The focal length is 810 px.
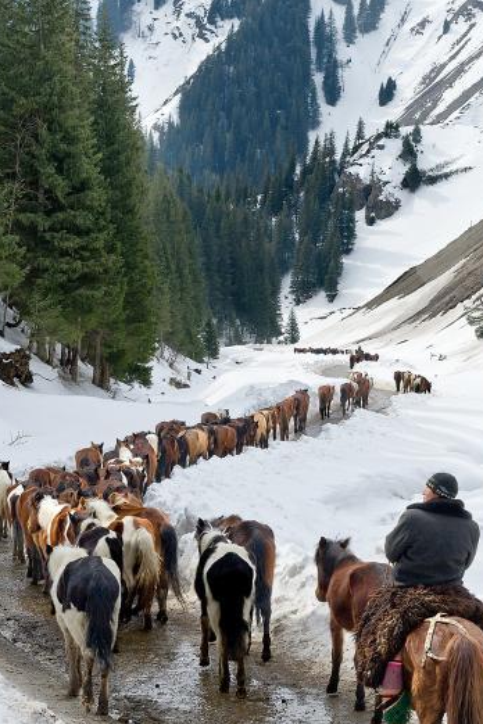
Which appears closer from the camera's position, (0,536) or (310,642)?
(310,642)

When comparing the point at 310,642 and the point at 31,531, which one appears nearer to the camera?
the point at 310,642

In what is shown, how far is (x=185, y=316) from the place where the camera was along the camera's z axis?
68055 millimetres

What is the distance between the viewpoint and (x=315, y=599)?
1048 cm

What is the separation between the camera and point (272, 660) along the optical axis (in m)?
9.49

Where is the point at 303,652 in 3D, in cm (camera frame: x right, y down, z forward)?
(74, 347, 965)

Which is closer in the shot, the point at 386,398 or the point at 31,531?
the point at 31,531

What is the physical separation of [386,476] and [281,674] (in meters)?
10.9

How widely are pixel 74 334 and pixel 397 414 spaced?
44.3ft

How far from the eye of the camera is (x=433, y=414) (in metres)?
33.9

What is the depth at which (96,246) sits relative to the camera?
33072 mm

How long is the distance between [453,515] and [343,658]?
3.42m

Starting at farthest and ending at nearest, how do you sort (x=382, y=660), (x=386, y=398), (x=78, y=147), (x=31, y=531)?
1. (x=386, y=398)
2. (x=78, y=147)
3. (x=31, y=531)
4. (x=382, y=660)

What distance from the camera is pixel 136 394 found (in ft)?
137

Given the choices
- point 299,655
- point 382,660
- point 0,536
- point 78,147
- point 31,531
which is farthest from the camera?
point 78,147

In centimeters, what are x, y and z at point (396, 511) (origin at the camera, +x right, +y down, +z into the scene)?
(311, 300, 1634)

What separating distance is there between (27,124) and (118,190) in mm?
6463

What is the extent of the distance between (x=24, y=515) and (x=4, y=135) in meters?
24.6

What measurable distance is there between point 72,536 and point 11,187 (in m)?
24.6

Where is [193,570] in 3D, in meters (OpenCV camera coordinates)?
(-0.73, 3.16, 12.25)

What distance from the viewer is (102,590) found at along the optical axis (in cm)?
778

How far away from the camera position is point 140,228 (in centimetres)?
4002

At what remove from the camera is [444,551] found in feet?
21.5
